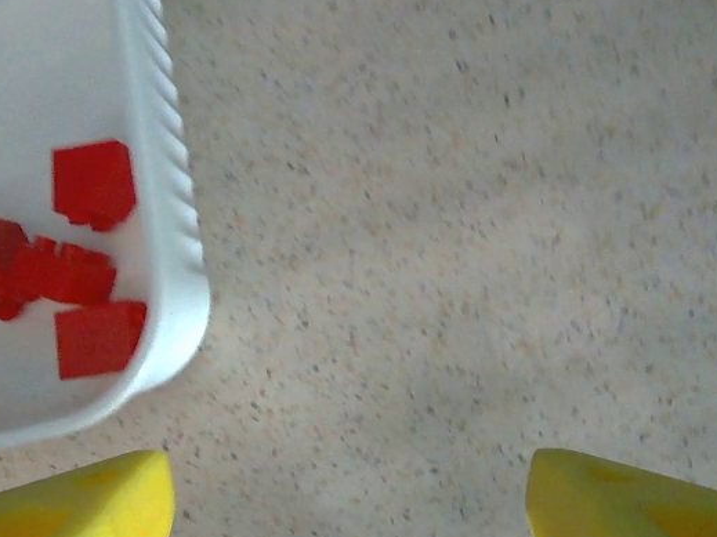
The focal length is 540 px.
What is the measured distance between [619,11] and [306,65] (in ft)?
0.452

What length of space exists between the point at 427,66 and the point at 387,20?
30 mm

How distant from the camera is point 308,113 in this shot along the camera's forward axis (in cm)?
25.2

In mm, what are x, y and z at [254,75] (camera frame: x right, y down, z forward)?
(-50, -93, 259)

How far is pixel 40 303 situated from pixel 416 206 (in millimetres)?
190

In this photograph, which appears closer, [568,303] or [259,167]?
[568,303]

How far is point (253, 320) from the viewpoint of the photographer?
244 millimetres

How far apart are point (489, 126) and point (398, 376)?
11.4cm

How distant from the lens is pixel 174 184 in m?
0.221

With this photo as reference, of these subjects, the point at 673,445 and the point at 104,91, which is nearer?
the point at 673,445

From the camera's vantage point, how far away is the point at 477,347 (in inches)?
8.89

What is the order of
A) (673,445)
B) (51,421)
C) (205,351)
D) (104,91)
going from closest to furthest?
(51,421), (673,445), (205,351), (104,91)

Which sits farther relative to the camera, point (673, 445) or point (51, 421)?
point (673, 445)

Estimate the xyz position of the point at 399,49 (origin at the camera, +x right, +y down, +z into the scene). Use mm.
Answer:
(19, -100, 247)

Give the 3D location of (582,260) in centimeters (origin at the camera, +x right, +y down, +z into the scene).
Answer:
(9.1, -0.3, 22.3)

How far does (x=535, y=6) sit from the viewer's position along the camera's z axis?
239mm

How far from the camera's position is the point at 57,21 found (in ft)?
0.909

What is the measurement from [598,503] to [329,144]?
203 millimetres

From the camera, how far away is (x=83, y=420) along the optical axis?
0.182m

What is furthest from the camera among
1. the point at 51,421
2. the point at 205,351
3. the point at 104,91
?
the point at 104,91

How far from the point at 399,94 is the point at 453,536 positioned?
7.48 inches

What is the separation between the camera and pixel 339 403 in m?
0.233

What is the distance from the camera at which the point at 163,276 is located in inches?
7.24
